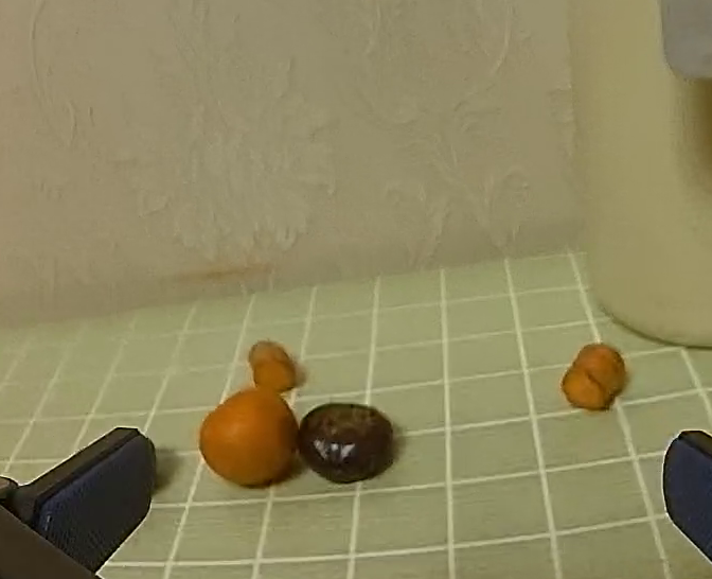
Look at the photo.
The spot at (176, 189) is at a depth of 18.4 inches.
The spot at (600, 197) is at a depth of 13.7 inches.
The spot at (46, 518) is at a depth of 3.8 inches.
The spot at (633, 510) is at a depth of 10.7 inches.
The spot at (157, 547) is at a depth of 12.0 inches.
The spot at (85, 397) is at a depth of 16.2 inches.
